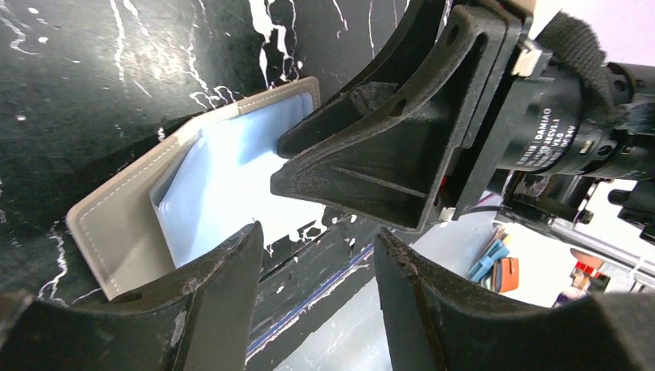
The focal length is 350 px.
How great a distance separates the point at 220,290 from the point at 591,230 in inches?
29.78

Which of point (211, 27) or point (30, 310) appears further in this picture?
point (211, 27)

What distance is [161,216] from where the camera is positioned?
180 mm

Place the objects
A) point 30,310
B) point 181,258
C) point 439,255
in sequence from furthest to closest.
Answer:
point 439,255 > point 181,258 > point 30,310

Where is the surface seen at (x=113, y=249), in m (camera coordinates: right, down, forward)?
(-0.106, 0.032, 0.171)

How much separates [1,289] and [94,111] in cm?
8.4

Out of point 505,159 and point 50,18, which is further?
point 505,159

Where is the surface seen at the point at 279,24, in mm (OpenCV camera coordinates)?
(-26, -87, 188)

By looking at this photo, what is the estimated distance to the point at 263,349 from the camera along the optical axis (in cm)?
30.9

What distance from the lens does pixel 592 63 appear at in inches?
5.70

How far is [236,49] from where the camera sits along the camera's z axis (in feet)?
0.579

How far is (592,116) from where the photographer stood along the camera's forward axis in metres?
0.151

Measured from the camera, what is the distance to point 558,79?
0.480ft

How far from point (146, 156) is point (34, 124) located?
0.044 meters

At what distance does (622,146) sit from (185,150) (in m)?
0.205

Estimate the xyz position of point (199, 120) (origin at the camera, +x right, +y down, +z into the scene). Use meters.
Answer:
(-0.064, -0.033, 0.175)

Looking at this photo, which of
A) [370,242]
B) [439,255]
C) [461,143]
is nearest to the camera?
[461,143]

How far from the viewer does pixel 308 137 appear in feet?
0.675

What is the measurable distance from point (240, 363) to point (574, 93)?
166 mm

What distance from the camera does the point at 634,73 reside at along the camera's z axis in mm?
155

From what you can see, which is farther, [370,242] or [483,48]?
[370,242]

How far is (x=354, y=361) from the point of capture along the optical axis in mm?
494

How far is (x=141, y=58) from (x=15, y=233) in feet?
0.290
